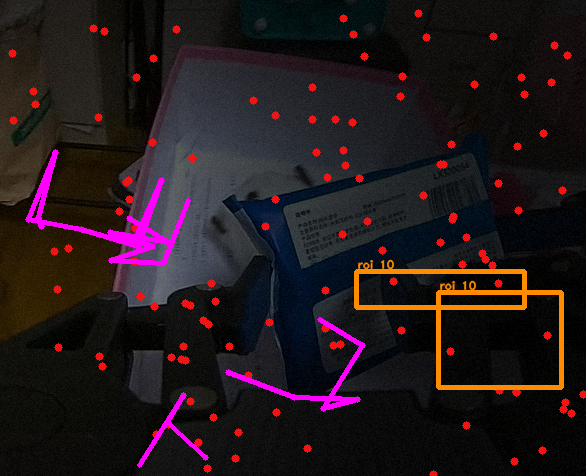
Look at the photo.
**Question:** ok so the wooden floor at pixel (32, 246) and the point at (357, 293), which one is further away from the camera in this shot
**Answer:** My answer is the wooden floor at pixel (32, 246).

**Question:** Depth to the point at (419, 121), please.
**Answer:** 35cm from the camera.

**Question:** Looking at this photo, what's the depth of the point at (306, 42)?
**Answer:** Its depth is about 86cm.

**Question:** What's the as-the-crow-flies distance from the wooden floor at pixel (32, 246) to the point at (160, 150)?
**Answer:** Roughly 96cm in a straight line.

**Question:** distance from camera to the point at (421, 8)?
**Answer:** 104cm.

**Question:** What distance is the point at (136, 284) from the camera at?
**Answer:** About 23cm.

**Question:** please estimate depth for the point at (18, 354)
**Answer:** 7cm or so.

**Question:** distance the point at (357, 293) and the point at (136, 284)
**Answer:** Straight line: 12cm.

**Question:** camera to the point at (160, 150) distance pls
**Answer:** Depth: 29cm.

